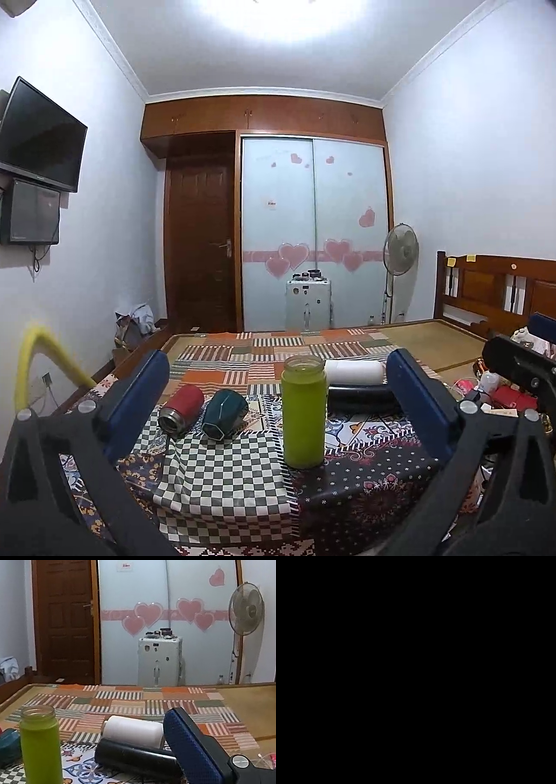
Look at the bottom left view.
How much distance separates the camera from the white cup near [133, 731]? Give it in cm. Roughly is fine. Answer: about 52 cm
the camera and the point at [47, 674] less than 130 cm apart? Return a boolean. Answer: false
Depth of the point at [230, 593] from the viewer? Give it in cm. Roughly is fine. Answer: about 229 cm
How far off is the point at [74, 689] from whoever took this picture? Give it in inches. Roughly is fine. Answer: about 62 in
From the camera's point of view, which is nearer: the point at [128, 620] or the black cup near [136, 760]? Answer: the black cup near [136, 760]
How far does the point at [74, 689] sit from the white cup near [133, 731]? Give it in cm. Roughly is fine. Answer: about 113 cm
